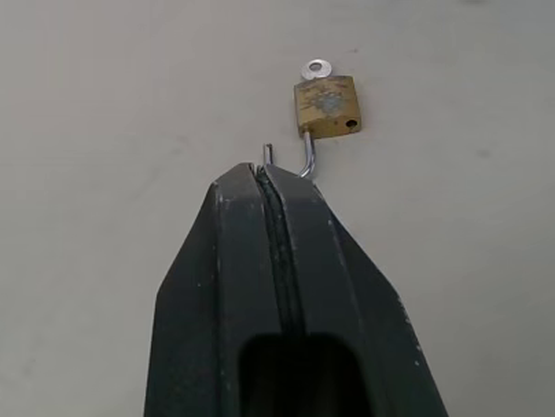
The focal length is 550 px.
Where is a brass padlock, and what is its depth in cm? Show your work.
Pixel: (326, 99)
Opposite edges: (296, 102), (356, 95)
Apparent size = sqrt((356 - 296)^2 + (102 - 95)^2) = 60 px
True size: about 2.3 cm
Distance = focal length * true size / apparent size = 550 * 2.3 / 60 = 21.1 cm
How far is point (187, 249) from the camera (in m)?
0.073
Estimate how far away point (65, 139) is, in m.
0.250
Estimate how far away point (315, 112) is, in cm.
20.8
